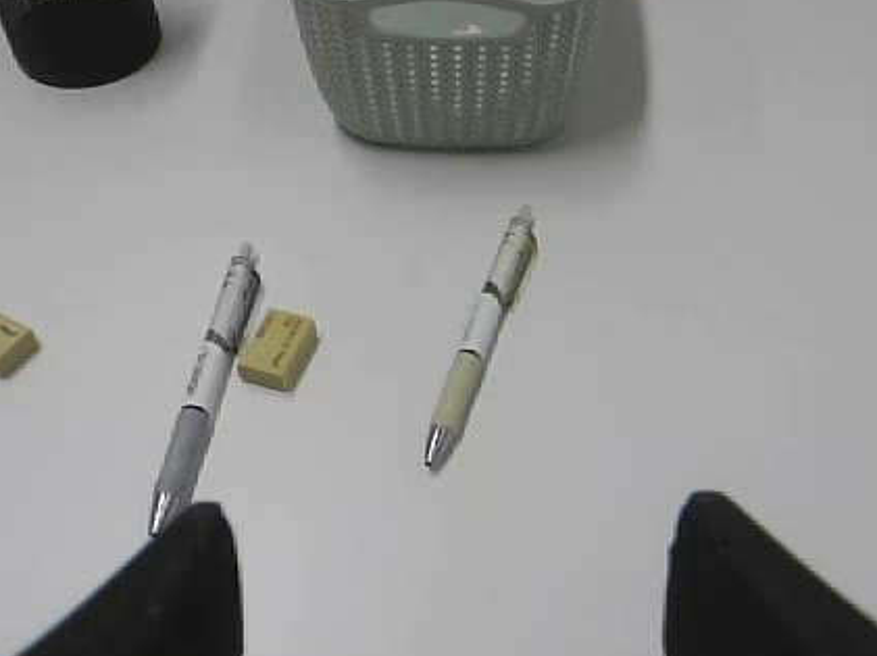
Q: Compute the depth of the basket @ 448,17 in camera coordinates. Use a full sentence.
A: From where the picture was taken, the basket is about 46.6 cm away.
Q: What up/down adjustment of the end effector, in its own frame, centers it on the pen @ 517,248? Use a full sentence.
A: For the arm to point straight at the pen @ 517,248, its up/down shift in the gripper's frame is 6.6 cm down.
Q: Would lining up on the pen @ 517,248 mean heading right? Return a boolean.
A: true
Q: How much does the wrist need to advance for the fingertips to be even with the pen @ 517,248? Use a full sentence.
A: The approach-axis offset between the TCP and the pen @ 517,248 is 33.1 cm.
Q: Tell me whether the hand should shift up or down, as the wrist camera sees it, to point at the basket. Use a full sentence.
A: Going by the hand-eye camera, the hand must shift toward the basket up.
